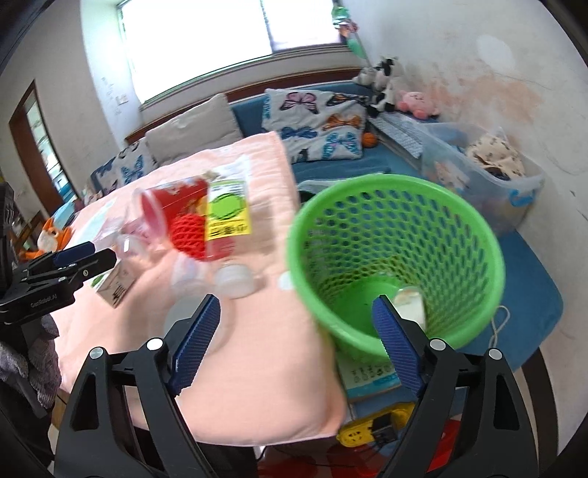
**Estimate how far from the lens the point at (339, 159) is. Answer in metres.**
about 1.069m

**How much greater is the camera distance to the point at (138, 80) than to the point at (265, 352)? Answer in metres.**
about 1.242m

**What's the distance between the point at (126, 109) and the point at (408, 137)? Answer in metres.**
about 2.179m

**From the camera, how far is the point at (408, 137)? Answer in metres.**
about 0.857m

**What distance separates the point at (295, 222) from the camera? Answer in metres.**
about 0.280m

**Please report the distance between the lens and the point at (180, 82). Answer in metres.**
about 1.570m

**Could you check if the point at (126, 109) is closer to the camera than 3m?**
yes

